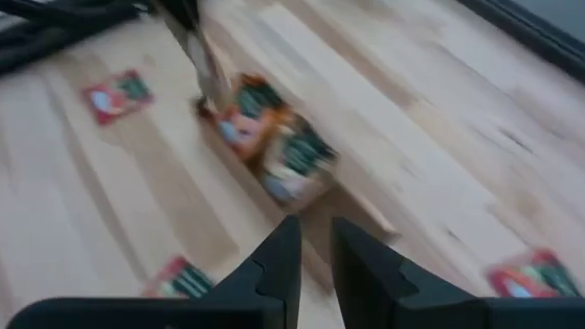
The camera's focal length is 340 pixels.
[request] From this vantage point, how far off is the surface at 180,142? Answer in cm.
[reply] 41.3 centimeters from the camera.
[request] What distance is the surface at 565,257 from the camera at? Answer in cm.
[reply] It's roughly 34.9 centimeters from the lens.
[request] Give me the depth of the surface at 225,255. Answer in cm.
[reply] The camera is 34.6 centimeters from the surface at 225,255.
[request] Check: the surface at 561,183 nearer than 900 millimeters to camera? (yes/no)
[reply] yes
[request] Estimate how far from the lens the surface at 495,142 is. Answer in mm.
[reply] 415 millimeters.
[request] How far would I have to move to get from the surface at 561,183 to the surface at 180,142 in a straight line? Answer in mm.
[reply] I'd say 445 millimeters.
